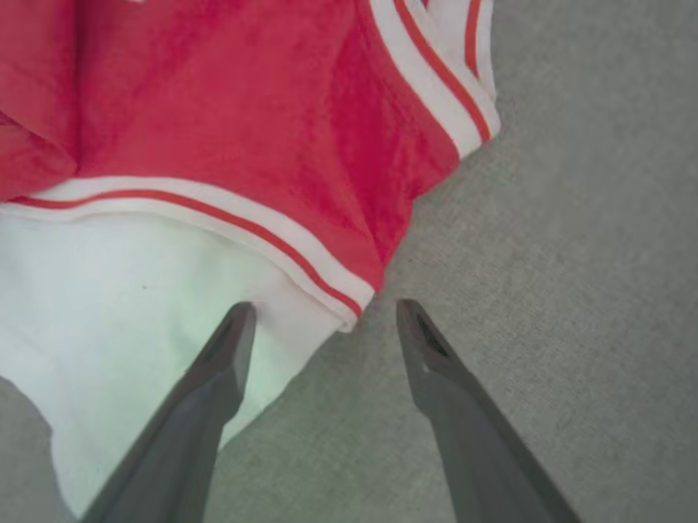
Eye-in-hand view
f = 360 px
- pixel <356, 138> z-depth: 4.9 in
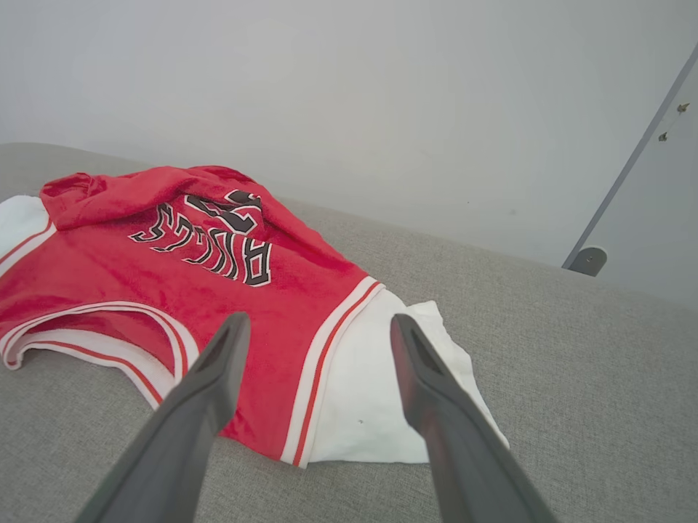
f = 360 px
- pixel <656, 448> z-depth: 9.2 in
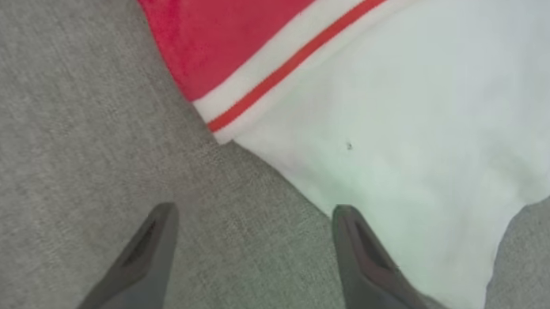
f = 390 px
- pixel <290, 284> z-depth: 5.3 in
